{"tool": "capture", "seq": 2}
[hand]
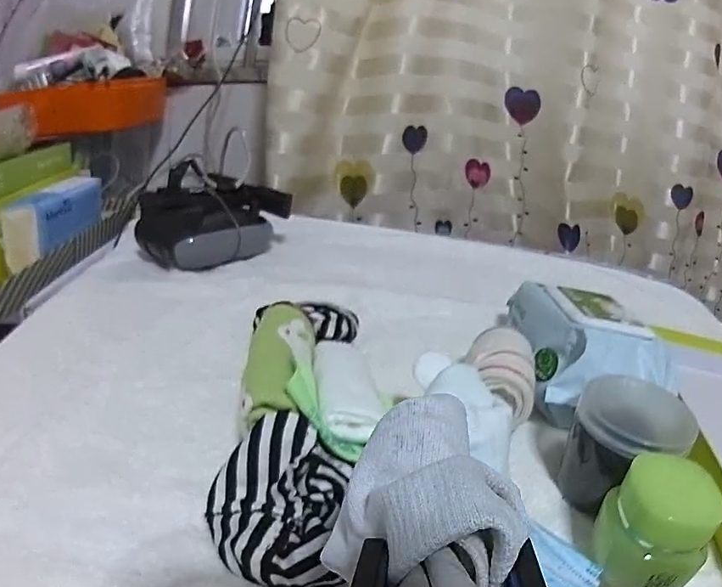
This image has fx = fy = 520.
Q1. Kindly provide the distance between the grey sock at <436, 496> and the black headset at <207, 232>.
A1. 0.455 m.

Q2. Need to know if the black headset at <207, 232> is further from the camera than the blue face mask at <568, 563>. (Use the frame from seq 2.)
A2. Yes.

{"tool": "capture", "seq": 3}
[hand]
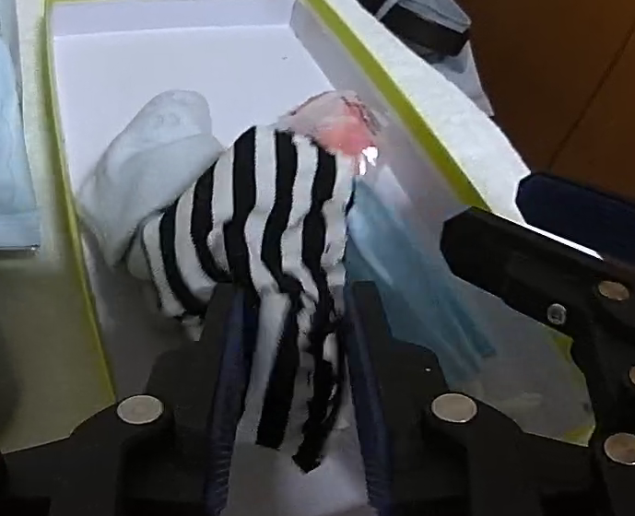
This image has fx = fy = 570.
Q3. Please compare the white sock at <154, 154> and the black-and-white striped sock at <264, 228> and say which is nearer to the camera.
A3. The black-and-white striped sock.

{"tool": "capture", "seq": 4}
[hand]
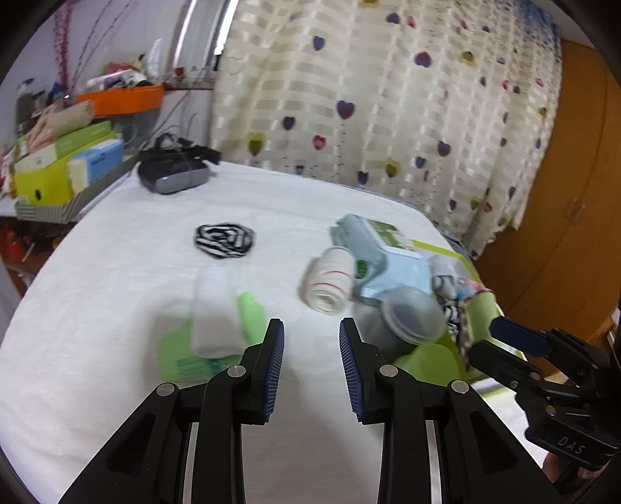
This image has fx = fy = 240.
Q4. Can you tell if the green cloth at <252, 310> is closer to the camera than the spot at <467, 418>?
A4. No.

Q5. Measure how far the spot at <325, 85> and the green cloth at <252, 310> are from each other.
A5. 0.674 m.

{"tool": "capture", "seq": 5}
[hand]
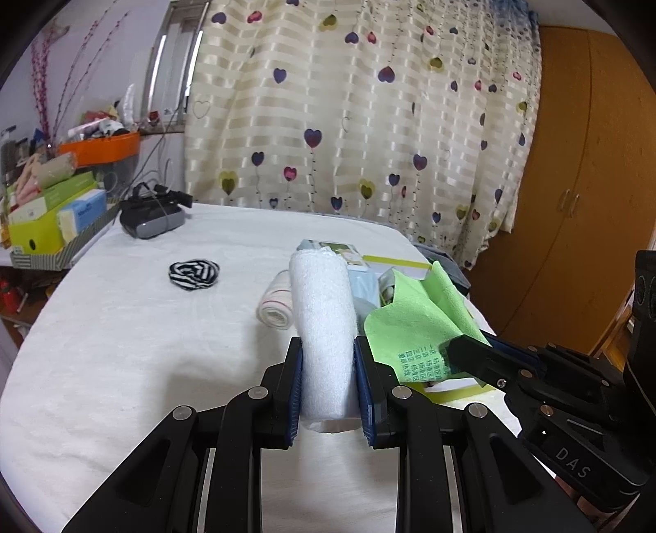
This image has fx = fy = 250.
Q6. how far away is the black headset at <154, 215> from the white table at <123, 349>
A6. 0.297 m.

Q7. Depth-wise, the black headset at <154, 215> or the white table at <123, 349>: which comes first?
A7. The white table.

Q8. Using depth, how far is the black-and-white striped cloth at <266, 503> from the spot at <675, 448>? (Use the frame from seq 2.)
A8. 0.199 m.

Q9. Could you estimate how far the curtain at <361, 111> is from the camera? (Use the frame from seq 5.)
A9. 0.672 m.

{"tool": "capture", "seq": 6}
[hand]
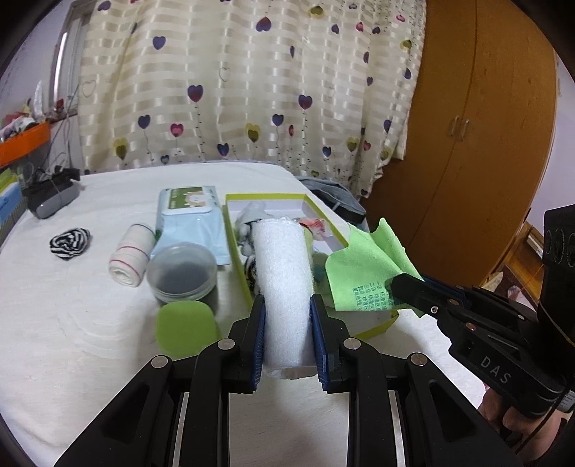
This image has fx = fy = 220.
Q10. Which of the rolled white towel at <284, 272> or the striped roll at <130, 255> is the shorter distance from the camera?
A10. The rolled white towel.

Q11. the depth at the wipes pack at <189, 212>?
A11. 0.238 m.

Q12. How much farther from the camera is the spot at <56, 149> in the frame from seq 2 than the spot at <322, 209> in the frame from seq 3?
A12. 0.456 m.

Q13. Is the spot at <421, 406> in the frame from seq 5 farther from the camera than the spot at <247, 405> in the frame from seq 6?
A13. No.

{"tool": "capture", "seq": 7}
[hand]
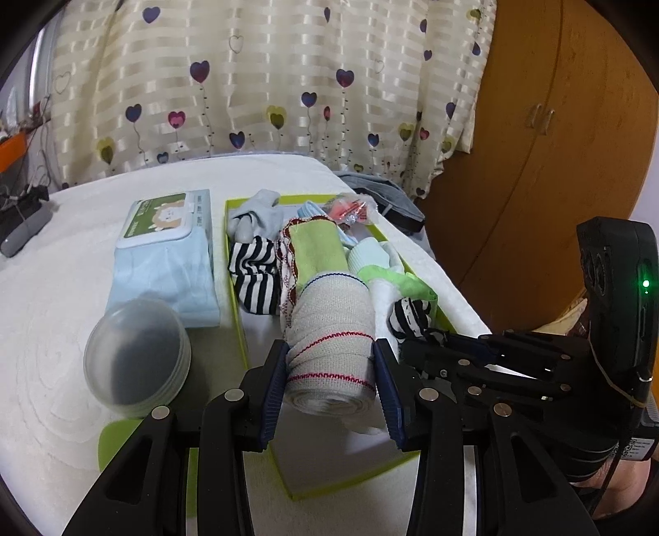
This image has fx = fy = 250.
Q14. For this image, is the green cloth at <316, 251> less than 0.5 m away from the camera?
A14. Yes.

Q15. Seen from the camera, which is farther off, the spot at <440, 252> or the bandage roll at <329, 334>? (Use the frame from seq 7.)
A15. The spot at <440, 252>.

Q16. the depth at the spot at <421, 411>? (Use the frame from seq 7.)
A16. 0.071 m.

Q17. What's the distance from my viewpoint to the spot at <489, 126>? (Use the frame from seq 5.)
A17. 0.748 m.

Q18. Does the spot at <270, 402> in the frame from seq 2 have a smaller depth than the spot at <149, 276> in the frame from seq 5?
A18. Yes.

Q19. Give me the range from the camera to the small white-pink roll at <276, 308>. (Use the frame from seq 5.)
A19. 0.285 m.

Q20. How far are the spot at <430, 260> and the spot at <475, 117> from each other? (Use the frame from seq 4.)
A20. 0.777 m.

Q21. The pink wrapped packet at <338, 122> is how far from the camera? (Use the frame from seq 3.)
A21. 0.228 m.

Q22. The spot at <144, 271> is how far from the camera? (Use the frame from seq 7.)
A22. 0.137 m.

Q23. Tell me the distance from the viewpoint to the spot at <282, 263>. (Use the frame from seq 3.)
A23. 0.134 m.

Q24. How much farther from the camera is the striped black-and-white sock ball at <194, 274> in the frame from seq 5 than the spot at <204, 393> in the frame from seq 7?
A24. 0.175 m.

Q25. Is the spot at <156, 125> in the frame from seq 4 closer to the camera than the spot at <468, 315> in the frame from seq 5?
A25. No.

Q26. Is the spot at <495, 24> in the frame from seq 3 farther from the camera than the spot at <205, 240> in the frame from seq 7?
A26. Yes.

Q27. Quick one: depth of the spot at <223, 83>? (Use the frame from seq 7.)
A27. 0.433 m.

